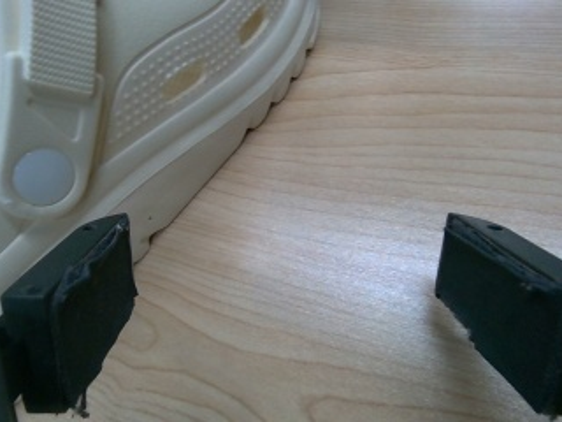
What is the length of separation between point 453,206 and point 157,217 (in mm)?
103

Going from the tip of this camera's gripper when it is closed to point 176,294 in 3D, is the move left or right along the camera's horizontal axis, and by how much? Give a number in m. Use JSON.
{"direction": "left", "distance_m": 0.038}

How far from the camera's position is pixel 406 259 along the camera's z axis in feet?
0.405

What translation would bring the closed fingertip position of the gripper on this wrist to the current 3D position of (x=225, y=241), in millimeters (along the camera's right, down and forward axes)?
(-21, 3, 27)

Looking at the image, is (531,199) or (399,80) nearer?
(531,199)

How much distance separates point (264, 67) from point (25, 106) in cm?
8.6

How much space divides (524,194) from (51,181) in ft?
0.463

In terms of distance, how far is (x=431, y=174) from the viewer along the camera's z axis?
0.135 metres

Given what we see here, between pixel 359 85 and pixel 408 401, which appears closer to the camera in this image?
pixel 408 401

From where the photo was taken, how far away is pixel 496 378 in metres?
0.105

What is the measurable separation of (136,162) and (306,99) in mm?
78

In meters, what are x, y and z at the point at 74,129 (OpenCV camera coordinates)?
(-0.056, -0.022, 0.099)

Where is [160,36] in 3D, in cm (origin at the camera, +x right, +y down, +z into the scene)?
(-3.7, -5.4, 11.4)

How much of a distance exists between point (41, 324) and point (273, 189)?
0.325ft

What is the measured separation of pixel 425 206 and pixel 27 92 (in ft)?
0.396

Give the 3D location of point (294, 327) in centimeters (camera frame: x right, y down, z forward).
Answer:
(0.4, 3.7, 12.1)

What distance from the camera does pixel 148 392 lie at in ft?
0.397

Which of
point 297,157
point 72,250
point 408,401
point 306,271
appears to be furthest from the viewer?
point 297,157

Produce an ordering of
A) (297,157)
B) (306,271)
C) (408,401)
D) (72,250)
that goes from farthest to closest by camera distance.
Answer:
(297,157), (306,271), (408,401), (72,250)

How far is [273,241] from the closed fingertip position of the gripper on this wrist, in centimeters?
2.4

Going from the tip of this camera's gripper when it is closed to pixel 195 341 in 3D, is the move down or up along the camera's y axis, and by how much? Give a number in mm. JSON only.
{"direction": "down", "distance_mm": 35}

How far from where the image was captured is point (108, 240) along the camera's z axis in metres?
0.078

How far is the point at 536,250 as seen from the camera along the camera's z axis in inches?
3.04

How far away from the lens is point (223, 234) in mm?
142

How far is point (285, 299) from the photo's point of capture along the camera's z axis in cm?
12.6

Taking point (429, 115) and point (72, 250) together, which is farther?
point (429, 115)

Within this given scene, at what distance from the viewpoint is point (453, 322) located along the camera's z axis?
113 mm
